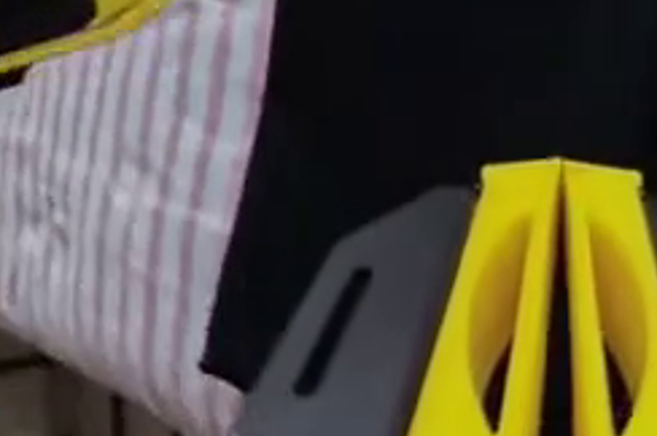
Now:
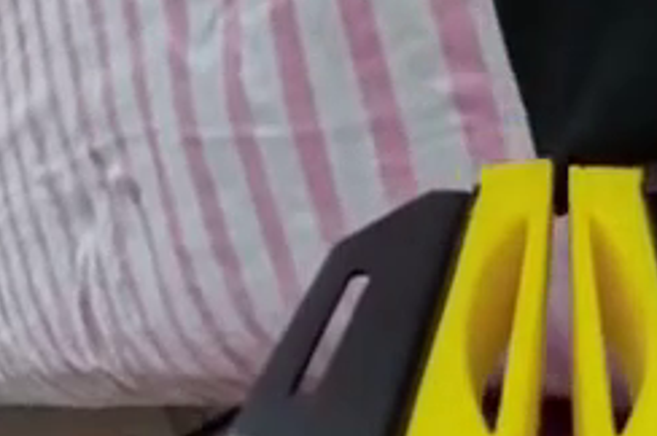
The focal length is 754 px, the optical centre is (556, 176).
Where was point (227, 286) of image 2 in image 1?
[95, 323]
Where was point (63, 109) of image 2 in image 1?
[40, 158]
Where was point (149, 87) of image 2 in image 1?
[90, 193]
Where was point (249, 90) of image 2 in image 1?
[135, 237]
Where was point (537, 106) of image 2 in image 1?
[221, 347]
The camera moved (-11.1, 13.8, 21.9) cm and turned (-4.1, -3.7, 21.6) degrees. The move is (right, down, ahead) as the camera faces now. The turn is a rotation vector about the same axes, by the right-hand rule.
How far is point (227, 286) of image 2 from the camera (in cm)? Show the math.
Match in image 1: (95, 323)
Lens distortion: too large to triangulate
Estimated depth ≈ 30.4 cm
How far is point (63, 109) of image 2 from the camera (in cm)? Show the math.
Match in image 1: (40, 158)
Lens distortion: too large to triangulate
Estimated depth ≈ 36.5 cm
